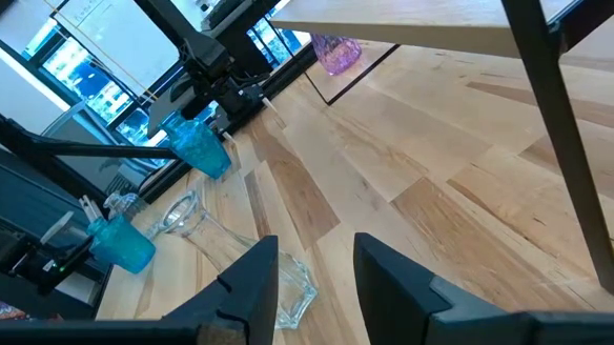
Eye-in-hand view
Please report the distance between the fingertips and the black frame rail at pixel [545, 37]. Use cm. 8.7
